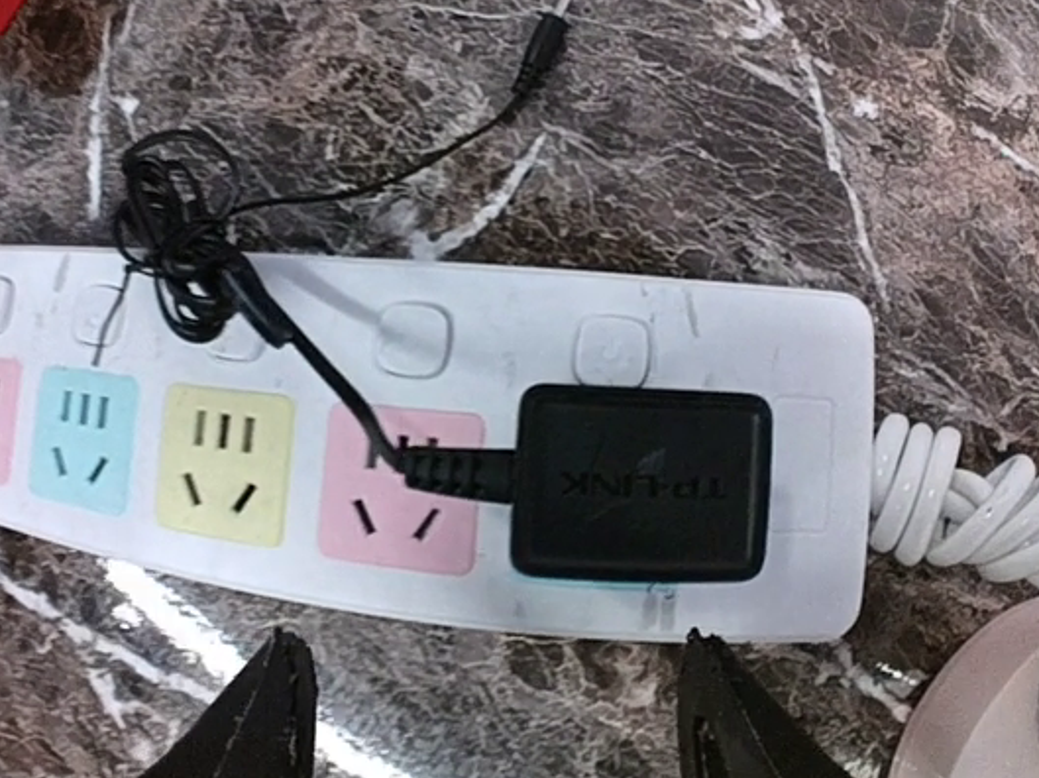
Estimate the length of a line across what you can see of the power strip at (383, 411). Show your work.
True size ≈ 7.5 cm
Edge pixels: (370, 611), (393, 262)
Size in pixels = √((393 - 370)² + (611 - 262)²) = 350 px
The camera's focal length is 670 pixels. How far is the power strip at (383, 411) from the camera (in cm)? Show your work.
Distance from the camera = focal length · true size / size in pixels = 670 · 7.5 / 350 = 14.4 cm
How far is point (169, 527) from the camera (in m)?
0.136
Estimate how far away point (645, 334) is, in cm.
13.7
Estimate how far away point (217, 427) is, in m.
0.140
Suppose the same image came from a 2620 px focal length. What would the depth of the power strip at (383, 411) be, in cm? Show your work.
Distance from the camera = focal length · true size / size in pixels = 2620 · 7.5 / 350 = 56.1 cm
